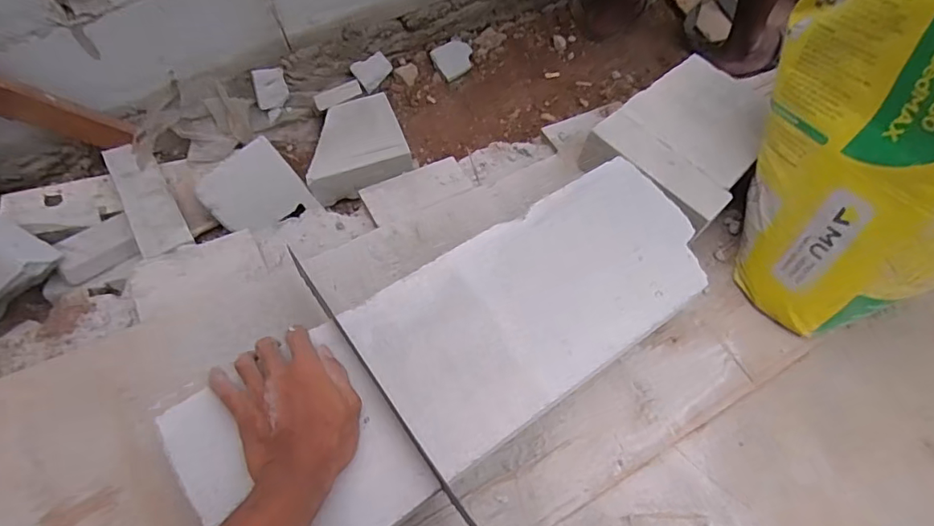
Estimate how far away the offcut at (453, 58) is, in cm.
114.5
